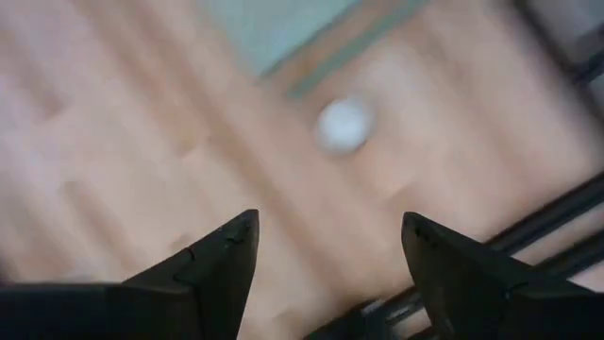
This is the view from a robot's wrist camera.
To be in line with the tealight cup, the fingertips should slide 3.3 cm right.
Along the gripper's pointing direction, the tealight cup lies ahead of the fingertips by 23.5 cm.
